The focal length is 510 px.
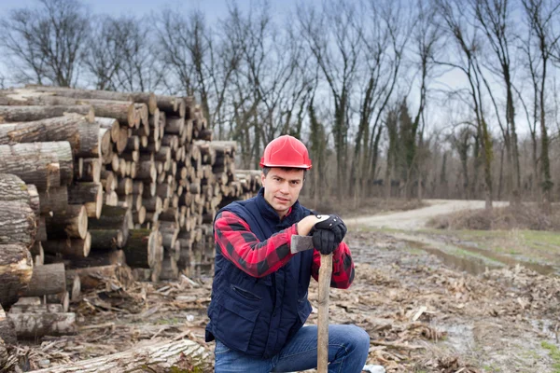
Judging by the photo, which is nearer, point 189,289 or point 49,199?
point 49,199

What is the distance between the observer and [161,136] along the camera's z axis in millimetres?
10055

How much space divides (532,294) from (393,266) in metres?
3.19

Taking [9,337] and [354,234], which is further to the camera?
[354,234]

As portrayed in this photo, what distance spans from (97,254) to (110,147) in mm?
1657

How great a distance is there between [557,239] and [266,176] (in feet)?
50.0

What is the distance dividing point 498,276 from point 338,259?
807cm

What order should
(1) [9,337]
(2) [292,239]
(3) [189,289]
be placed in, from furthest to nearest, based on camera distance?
(3) [189,289] > (1) [9,337] > (2) [292,239]

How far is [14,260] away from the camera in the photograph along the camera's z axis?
14.0 feet

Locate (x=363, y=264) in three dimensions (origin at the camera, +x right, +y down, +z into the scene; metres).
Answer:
(1.79, 1.67, 11.03)

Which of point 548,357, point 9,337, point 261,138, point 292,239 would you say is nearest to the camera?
point 292,239

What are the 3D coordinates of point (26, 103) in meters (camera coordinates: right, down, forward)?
(-4.31, -1.42, 8.76)

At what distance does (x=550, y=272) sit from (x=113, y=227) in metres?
8.41

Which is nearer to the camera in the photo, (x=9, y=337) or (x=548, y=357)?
(x=9, y=337)

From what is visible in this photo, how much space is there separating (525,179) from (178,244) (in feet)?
137

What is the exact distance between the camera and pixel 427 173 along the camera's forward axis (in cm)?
4766

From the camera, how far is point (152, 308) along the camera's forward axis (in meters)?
6.54

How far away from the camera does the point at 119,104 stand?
8.32 meters

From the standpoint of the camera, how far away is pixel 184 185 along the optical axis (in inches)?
464

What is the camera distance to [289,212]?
3.00m

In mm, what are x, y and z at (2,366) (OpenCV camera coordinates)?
(-1870, 1210, 3467)

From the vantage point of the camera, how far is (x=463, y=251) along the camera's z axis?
536 inches

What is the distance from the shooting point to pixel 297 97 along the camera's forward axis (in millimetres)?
34000
